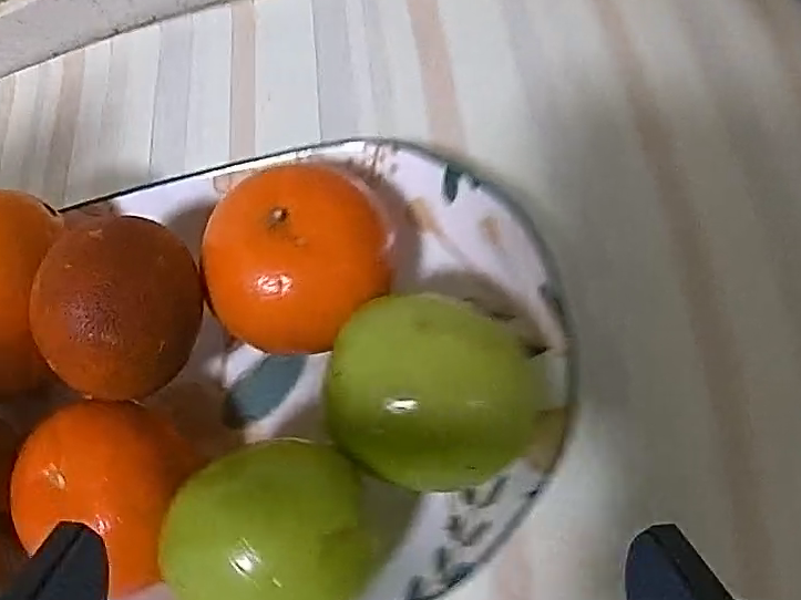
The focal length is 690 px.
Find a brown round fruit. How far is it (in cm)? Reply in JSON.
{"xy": [120, 291], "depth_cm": 18.4}
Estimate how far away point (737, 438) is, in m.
0.206
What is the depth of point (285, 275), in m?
0.194
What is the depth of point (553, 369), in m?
0.198
